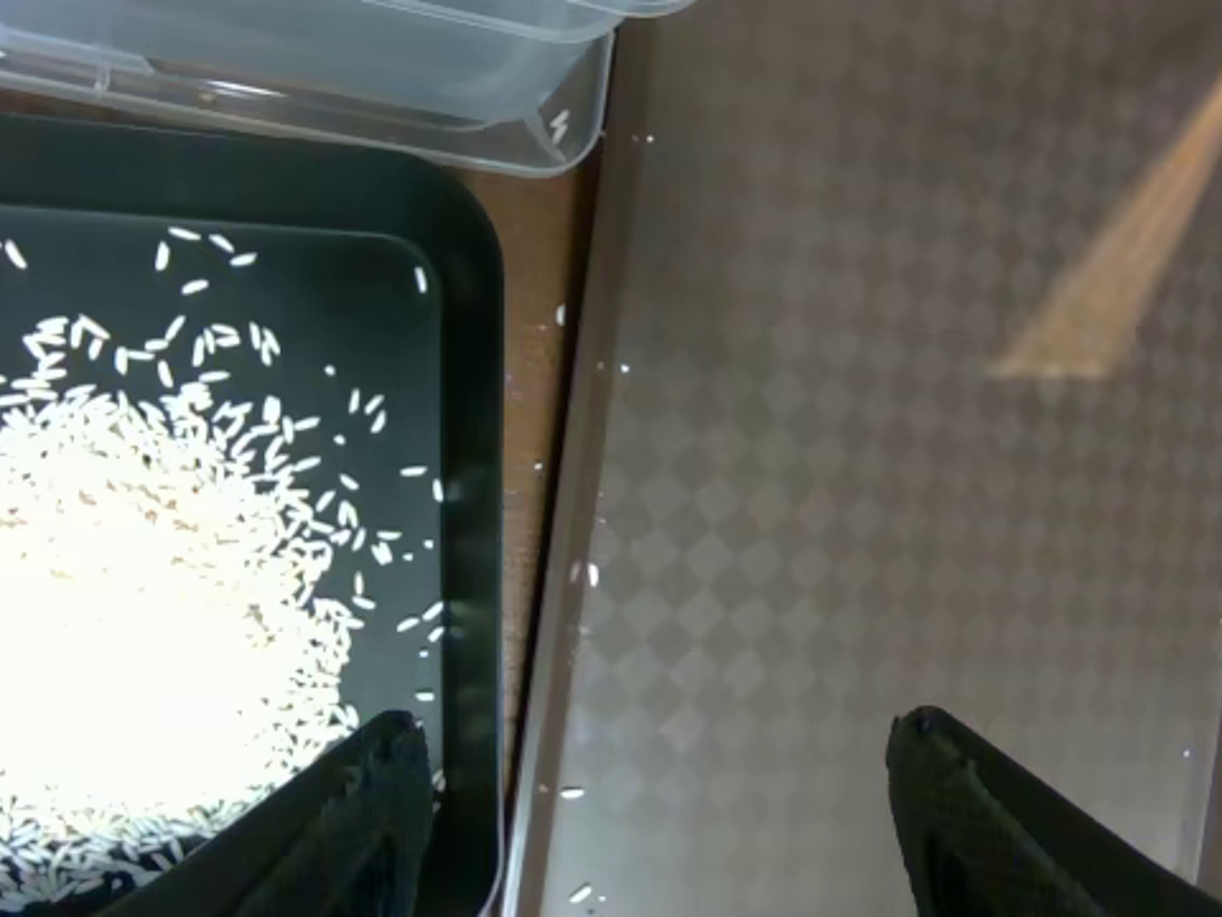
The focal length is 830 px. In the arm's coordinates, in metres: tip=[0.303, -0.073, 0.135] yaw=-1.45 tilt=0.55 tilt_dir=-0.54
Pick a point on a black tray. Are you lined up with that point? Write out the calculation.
Black tray: pixel (350, 215)
Spot straight below the gripper: (473, 571)
Error right in the picture ≈ -0.030 m
Error up in the picture ≈ 0.092 m
Picture right, in the arm's axes = (cos(yaw), sin(yaw)) = (cos(-1.45), sin(-1.45)) = (0.121, -0.993)
Picture up, in the arm's axes = (-sin(yaw), cos(yaw)) = (0.993, 0.121)
Move = error right · picture right + error up · picture up = -0.030 · (0.121, -0.993) + 0.092 · (0.993, 0.121) = (0.088, 0.041) m
Goal = tip + move = (0.303, -0.073) + (0.088, 0.041) = (0.391, -0.032) m
Distance to move = √(0.088² + 0.041²) = 0.097 m
Lined up (within 0.02 m)? 0.097 ≥ 0.02, so no
